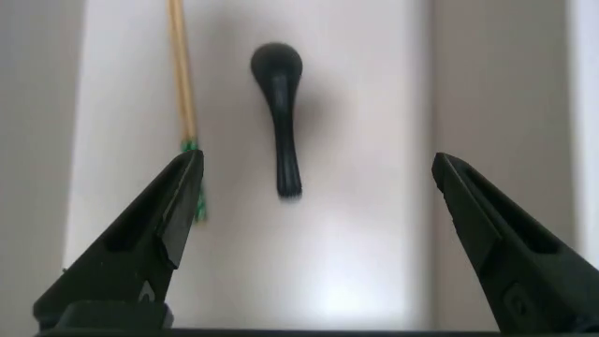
> the camera and the spot at pixel (305, 203) less than 130 millimeters apart? Yes or no?
No.
> Give me the range from the camera to the spot at pixel (383, 113). (in mm)
285
> In this picture, how far from the camera is the spot at pixel (201, 60) (mm)?
275
> Estimate depth: the spot at pixel (83, 167). (in mm)
266
> Depth reading at the spot at pixel (276, 300) (mm)?
275
> How far away does the spot at pixel (350, 184) sit from the point where this was shot (mm)?
286
